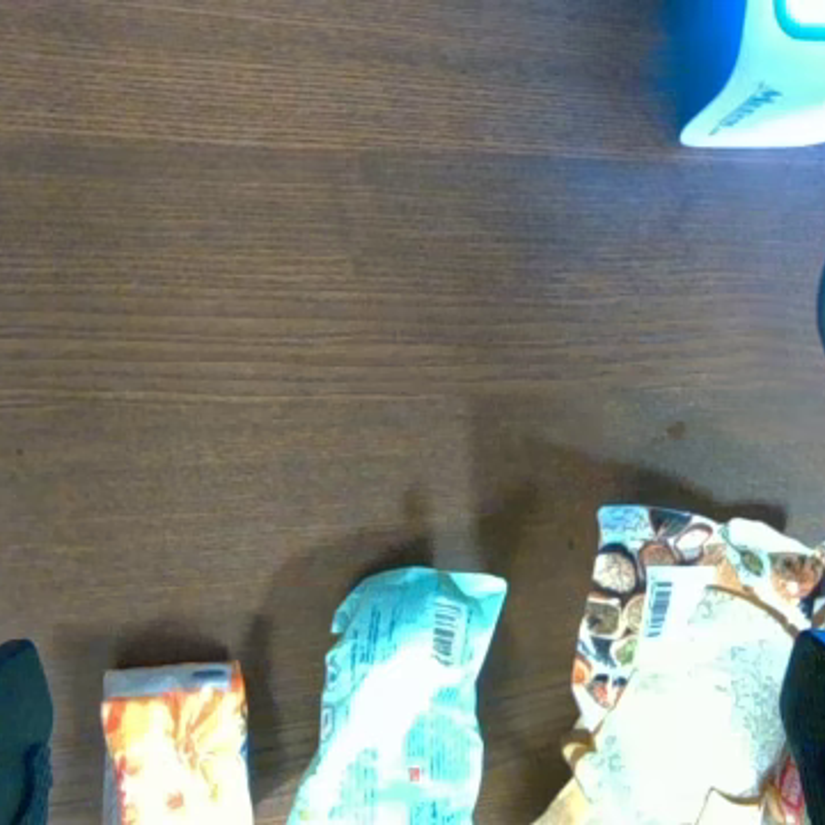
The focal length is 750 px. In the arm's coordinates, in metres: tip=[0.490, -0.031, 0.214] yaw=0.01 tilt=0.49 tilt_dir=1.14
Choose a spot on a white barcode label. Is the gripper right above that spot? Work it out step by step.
White barcode label: pixel (448, 640)
Where the gripper would land: (302, 488)
Error right in the picture ≈ 0.053 m
Error up in the picture ≈ -0.057 m
Picture right, in the arm's axes = (cos(yaw), sin(yaw)) = (cos(0.01), sin(0.01)) = (1.000, 0.010)
Picture up, in the arm's axes = (-sin(yaw), cos(yaw)) = (-0.010, 1.000)
Move = error right * picture right + error up * picture up = 0.053 * (1.000, 0.010) + (-0.057) * (-0.010, 1.000) = (0.054, -0.056) m
New position = tip + move = (0.490, -0.031) + (0.054, -0.056) = (0.544, -0.087) m
Length of the move = sqrt(0.054^2 + (-0.056)^2) = 0.078 m
Lined up (within 0.02 m)? 0.078 >= 0.02, so no
